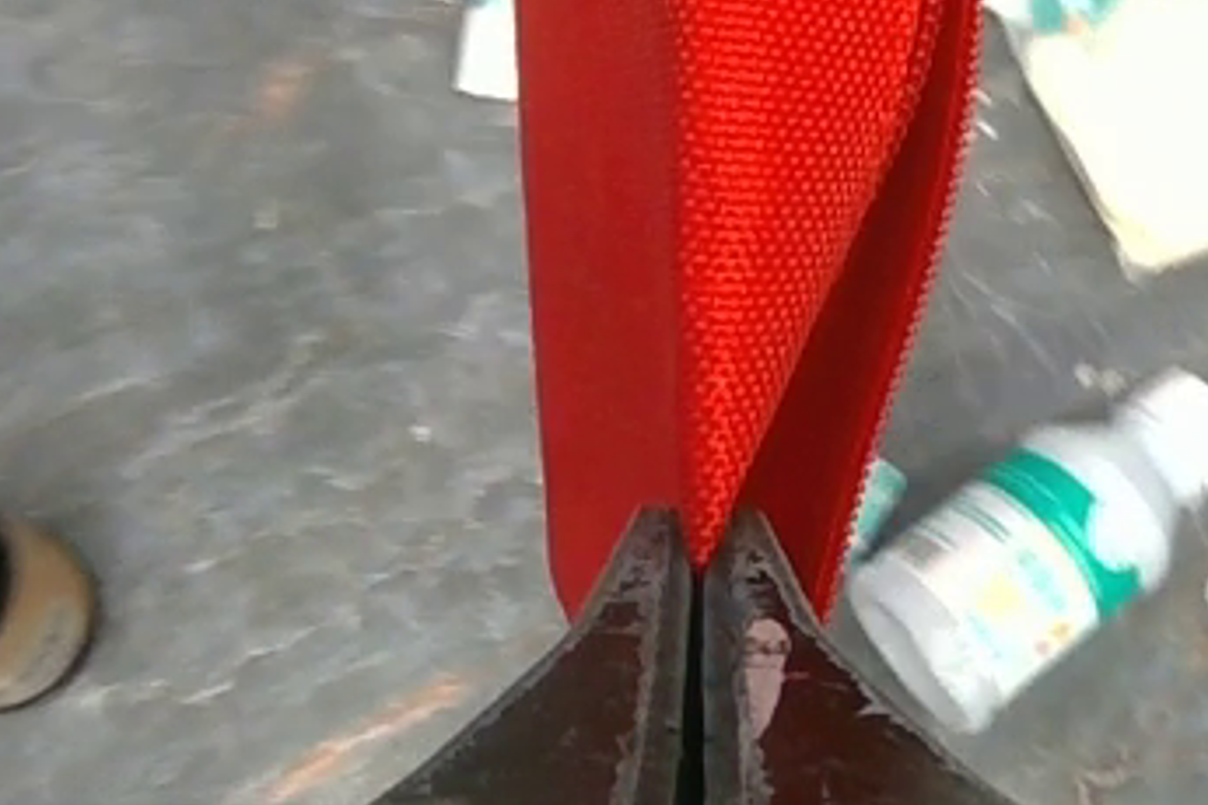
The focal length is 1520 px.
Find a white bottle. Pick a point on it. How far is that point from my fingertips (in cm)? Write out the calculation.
Where the fingertips would meet: pixel (701, 544), depth ~ 14.9 cm
White bottle: pixel (1031, 558), depth ~ 34.4 cm
Forward = object depth - fingertip depth = 34.4 - 14.9 = 19.5 cm
Right of the fingertips ~ 7.2 cm
Down from the fingertips ~ 2.8 cm
Distance = sqrt(forward**2 + right**2 + down**2) = sqrt(19.5**2 + 7.2**2 + 2.8**2) = 21.0 cm
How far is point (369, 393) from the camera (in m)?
0.387
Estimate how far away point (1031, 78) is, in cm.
41.5
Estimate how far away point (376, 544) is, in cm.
37.7
